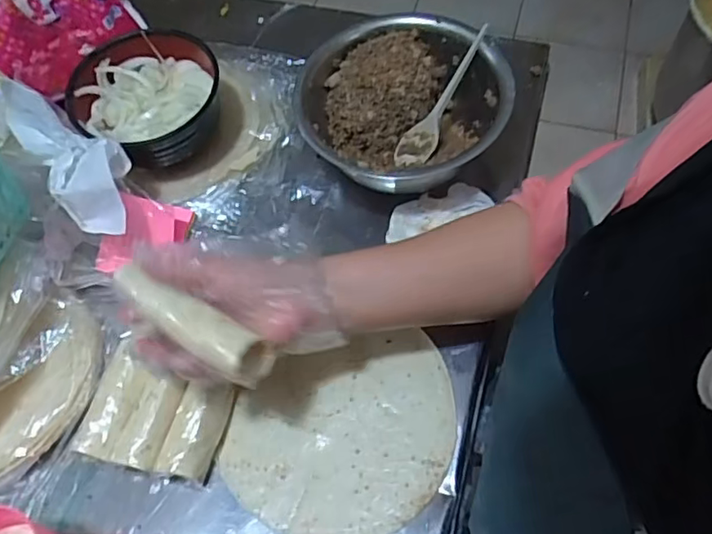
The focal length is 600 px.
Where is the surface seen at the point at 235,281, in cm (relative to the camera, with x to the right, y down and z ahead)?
(-8.3, 1.0, 41.1)

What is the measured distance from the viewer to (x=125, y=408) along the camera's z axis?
0.473 m

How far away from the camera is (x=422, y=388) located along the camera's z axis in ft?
1.594

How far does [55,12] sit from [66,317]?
30.6 centimetres

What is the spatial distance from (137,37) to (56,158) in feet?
0.514

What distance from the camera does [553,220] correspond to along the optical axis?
39.6cm

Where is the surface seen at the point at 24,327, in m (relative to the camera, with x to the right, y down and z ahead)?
(-0.270, 0.049, 0.487)

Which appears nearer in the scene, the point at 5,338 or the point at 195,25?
the point at 5,338

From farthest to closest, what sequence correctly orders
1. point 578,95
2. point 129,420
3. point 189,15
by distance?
point 578,95 > point 189,15 > point 129,420

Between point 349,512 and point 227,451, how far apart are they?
0.110 metres

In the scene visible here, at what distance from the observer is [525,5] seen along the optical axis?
190.0cm

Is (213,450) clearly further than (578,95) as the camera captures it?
No

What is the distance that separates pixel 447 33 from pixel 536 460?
0.426 metres

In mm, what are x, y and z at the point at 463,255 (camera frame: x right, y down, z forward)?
(79, -8, 440)

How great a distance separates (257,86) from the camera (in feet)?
2.101

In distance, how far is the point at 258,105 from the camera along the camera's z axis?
2.082ft

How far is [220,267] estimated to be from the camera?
412 millimetres

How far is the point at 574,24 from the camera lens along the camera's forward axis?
64.98 inches

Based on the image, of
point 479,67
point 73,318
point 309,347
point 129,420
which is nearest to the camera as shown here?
point 309,347

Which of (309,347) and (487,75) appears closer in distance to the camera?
(309,347)

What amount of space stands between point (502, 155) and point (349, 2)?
1652 mm

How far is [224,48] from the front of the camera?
0.663 metres

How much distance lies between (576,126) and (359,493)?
4.346 ft
